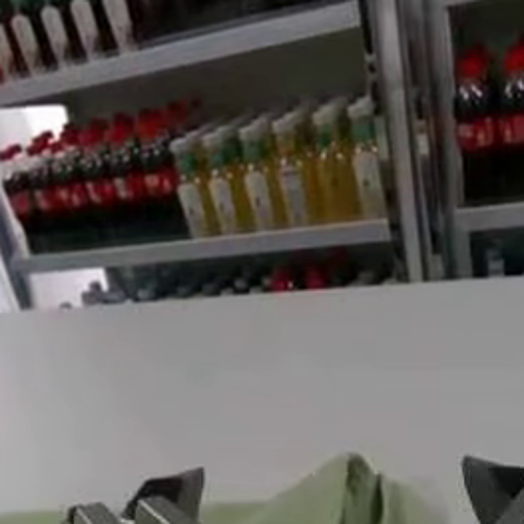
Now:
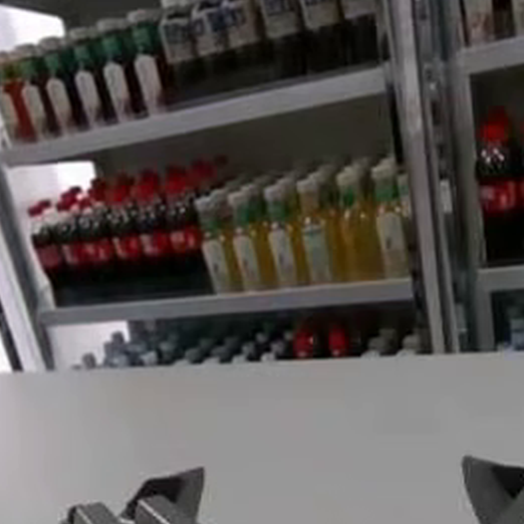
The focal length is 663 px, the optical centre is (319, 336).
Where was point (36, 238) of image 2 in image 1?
[8, 184]
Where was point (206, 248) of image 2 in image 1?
[181, 191]
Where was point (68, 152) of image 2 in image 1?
[37, 93]
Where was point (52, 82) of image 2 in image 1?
[17, 18]
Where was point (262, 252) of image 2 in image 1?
[238, 194]
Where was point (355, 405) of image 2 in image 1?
[326, 332]
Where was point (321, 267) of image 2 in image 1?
[298, 210]
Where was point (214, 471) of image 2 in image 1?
[183, 396]
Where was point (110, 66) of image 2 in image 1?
[77, 1]
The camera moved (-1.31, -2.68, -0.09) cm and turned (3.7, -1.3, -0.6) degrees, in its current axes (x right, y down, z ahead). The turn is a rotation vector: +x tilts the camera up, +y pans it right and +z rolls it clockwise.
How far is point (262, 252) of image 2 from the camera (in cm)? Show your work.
Same point in image 1: (238, 194)
Lens distortion: small
Without the rotation = (238, 194) rotated by (-3.7, 1.3, 0.6) degrees = (255, 238)
Disparity in y = 238 - 252 = -14 px
Pixels from centre = 238 - 336 = -98 px
Depth = (focal length · move down - pixels from centre · move ahead) / disparity = (663 · (-2.68) - (-98) · (-0.09)) / (-14) = (-1776.84 - 8.82) / (-14) = -1785.66 / (-14) = 127.5 cm
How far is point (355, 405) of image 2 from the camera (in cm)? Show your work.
Same point in image 1: (326, 332)
Lens distortion: small
Without the rotation = (326, 332) rotated by (-3.7, 1.3, 0.6) degrees = (341, 375)
Disparity in y = 375 - 405 = -30 px
Pixels from centre = 375 - 336 = 39 px
Depth = (focal length · move down - pixels from centre · move ahead) / disparity = (663 · (-2.68) - 39 · (-0.09)) / (-30) = (-1776.84 - (-3.51)) / (-30) = -1773.33 / (-30) = 59.1 cm
